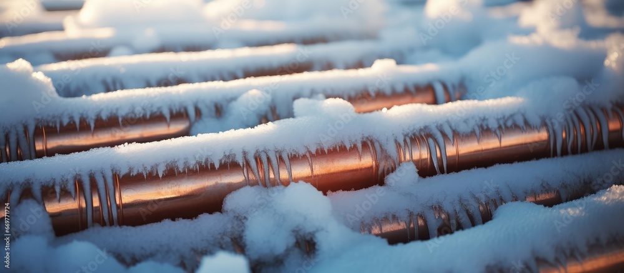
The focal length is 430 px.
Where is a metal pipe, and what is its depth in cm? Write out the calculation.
Pixel: (312, 171)
Endpoints: (46, 206), (618, 127)
Apparent size = sqrt((618 - 46)**2 + (206 - 127)**2) = 577 px
Physical size ~ 28.4 cm
Depth = focal length * physical size / apparent size = 430 * 28.4 / 577 = 21.2 cm
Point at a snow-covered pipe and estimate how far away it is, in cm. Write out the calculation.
Pixel: (213, 65)
Endpoints: (35, 68), (409, 46)
Apparent size = sqrt((409 - 35)**2 + (68 - 46)**2) = 375 px
Physical size ~ 27.2 cm
Depth = focal length * physical size / apparent size = 430 * 27.2 / 375 = 31.2 cm
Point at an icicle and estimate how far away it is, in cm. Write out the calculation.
Pixel: (112, 193)
Endpoints: (108, 170), (116, 225)
Apparent size = sqrt((116 - 108)**2 + (225 - 170)**2) = 56 px
Physical size ~ 2.4 cm
Depth = focal length * physical size / apparent size = 430 * 2.4 / 56 = 18.4 cm
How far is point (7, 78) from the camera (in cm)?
23.4
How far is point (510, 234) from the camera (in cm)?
19.3
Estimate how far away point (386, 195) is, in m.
0.222
